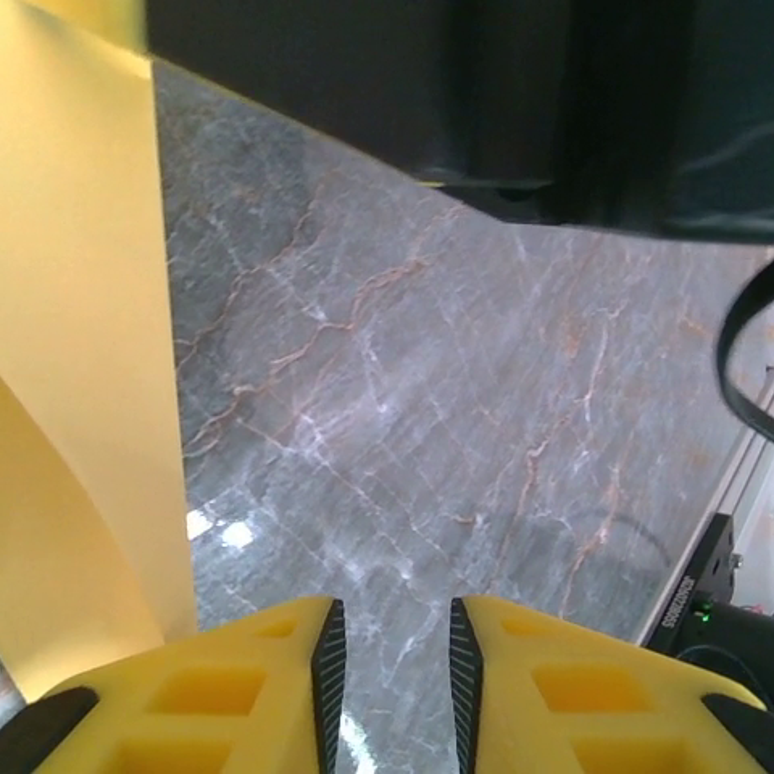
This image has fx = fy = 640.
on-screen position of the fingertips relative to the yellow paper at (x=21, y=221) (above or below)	below
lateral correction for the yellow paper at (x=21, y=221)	left
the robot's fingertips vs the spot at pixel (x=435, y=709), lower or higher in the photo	higher
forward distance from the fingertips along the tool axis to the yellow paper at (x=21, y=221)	2.1 centimetres
